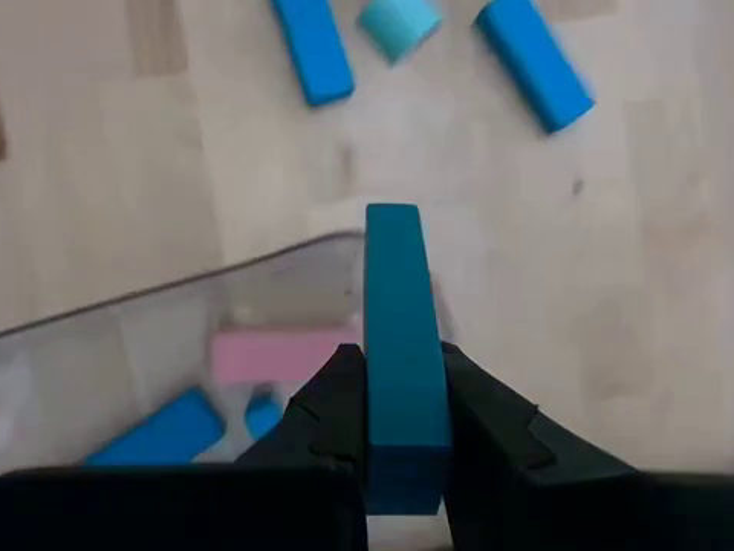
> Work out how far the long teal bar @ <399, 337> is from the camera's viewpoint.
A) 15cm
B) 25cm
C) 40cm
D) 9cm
D
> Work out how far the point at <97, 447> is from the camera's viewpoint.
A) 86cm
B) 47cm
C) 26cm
C
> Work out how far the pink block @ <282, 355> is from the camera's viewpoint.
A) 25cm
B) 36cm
A
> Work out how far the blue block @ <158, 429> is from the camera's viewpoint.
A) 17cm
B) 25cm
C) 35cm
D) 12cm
B
